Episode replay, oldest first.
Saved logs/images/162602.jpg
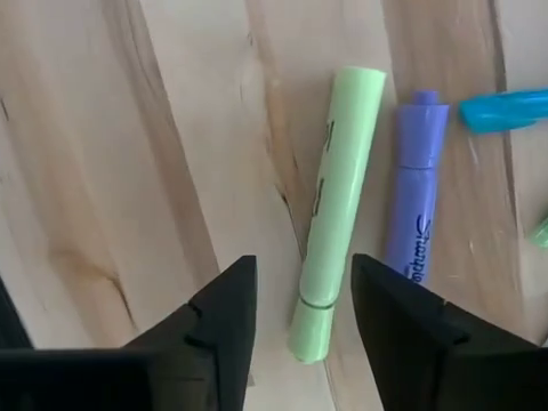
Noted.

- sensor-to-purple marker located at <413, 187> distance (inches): 5.6
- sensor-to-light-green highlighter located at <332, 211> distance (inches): 5.8
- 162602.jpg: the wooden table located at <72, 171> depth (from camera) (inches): 5.8
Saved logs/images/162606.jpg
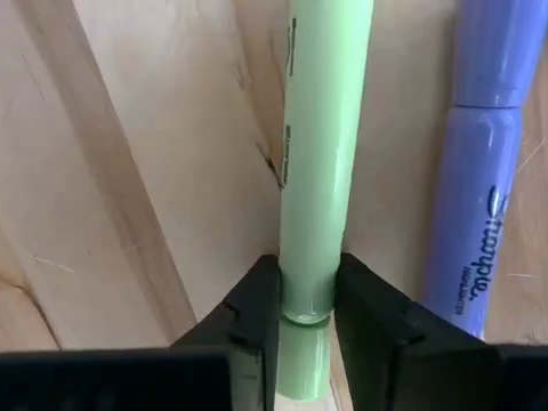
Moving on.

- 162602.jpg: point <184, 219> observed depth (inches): 6.1
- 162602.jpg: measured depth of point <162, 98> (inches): 5.6
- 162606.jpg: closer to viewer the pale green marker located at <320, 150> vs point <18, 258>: pale green marker located at <320, 150>
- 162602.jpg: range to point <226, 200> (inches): 6.1
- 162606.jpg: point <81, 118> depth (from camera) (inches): 3.5
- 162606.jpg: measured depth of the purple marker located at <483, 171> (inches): 3.3
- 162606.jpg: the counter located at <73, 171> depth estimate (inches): 3.7
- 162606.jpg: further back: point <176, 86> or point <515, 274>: point <515, 274>
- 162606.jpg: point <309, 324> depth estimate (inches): 3.7
